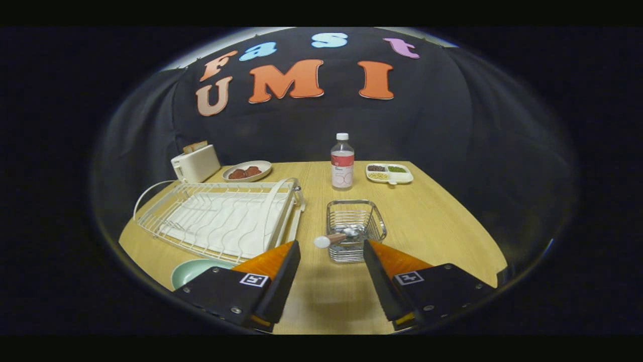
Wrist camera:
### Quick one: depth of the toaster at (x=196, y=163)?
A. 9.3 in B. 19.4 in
B.

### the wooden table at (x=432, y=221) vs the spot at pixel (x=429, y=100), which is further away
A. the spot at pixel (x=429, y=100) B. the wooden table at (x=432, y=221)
A.

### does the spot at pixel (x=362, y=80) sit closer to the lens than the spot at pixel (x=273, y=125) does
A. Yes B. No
A.

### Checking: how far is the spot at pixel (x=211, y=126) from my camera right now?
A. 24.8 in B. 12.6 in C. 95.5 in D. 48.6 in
A.

